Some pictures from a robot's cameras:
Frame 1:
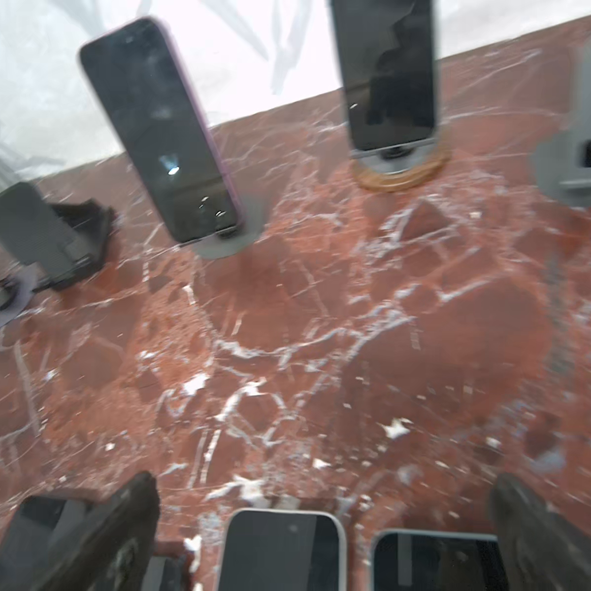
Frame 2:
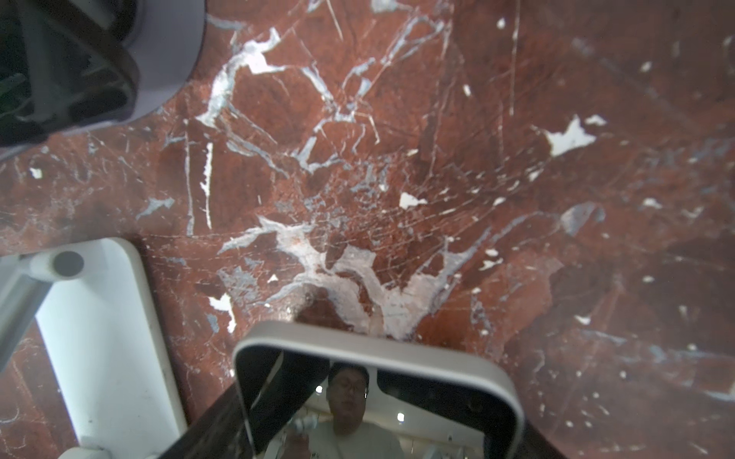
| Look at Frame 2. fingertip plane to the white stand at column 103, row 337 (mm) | 24 |
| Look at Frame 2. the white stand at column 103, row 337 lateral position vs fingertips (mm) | 115 to the left |
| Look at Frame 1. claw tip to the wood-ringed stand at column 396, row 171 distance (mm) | 270 |
